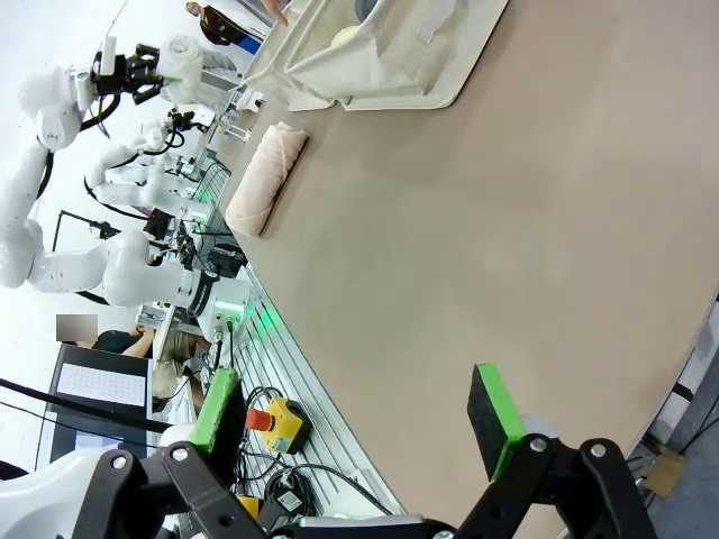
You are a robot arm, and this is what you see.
At what distance from the camera does the spot at pixel (488, 140) appear? Report lengths in cm. Number only.

33.9

the spot at pixel (337, 17) or the spot at pixel (581, 146) nearer to camera

spot at pixel (581, 146)

Out of the spot at pixel (646, 239) and the spot at pixel (171, 63), which is closer in?

spot at pixel (646, 239)

The spot at pixel (488, 140) is how far from the spot at pixel (269, 327)? Report lengths in cm. Number only.

72.7

Does the spot at pixel (269, 327) lie beyond 50 centimetres of the camera?

yes

Guess how far the spot at pixel (245, 349) is from the lens. Report lengths in cm. Number only.

101.0

Now find how far the spot at pixel (646, 239) is from the spot at pixel (581, 146). Report lengths in cm. Number only.

9.3

